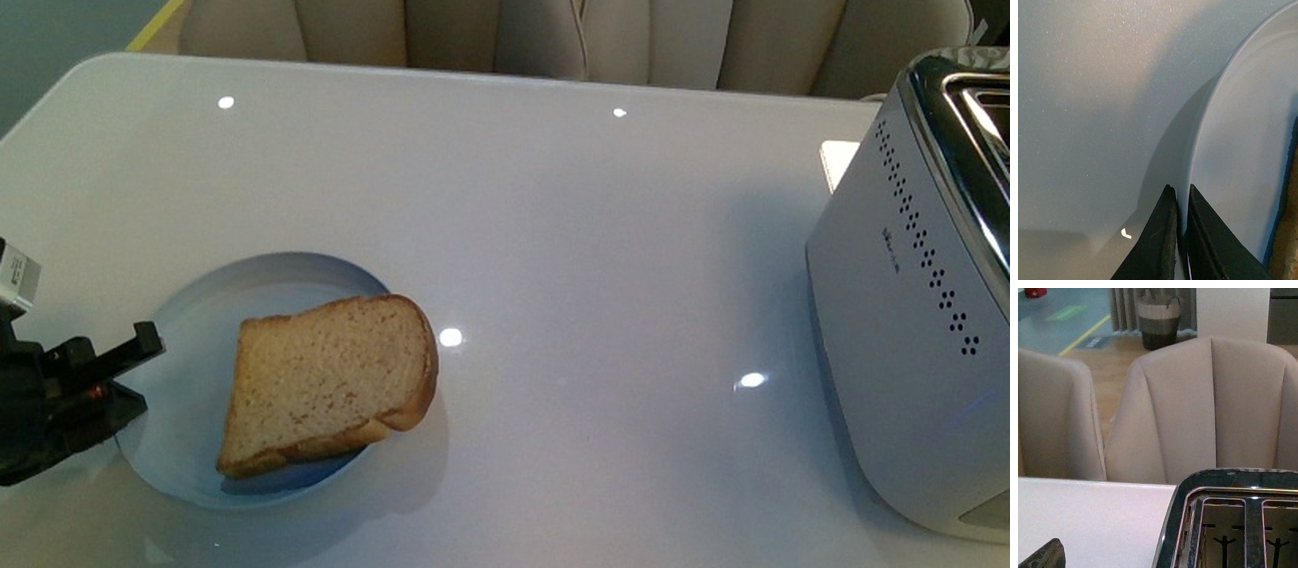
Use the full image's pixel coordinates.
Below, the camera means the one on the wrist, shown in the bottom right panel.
In this image, the depth of point (x=1114, y=467) is roughly 77.8 centimeters.
In this image, the depth of point (x=1045, y=358) is roughly 87.6 centimeters.
In this image, the depth of point (x=1270, y=565) is roughly 38.5 centimeters.
In this image, the depth of point (x=1074, y=368) is roughly 83.9 centimeters.
In this image, the depth of point (x=1088, y=505) is roughly 69.0 centimeters.
